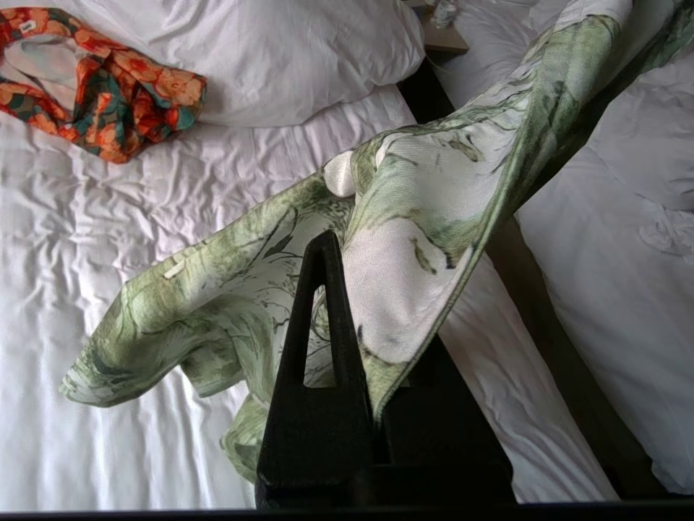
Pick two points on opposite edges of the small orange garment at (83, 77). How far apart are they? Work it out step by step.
Physical size ≈ 20.6 cm
Edges: (57, 134), (103, 36)
Apparent size = √((103 - 57)² + (134 - 36)²) = 108 px
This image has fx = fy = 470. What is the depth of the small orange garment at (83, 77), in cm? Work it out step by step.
Depth = focal length · physical size / apparent size = 470 · 20.6 / 108 = 89.6 cm
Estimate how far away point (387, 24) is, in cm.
112.7
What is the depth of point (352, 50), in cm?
106.1
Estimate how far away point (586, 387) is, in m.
1.384
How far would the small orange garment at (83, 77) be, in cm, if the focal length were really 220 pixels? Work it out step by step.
Depth = focal length · physical size / apparent size = 220 · 20.6 / 108 = 42.0 cm
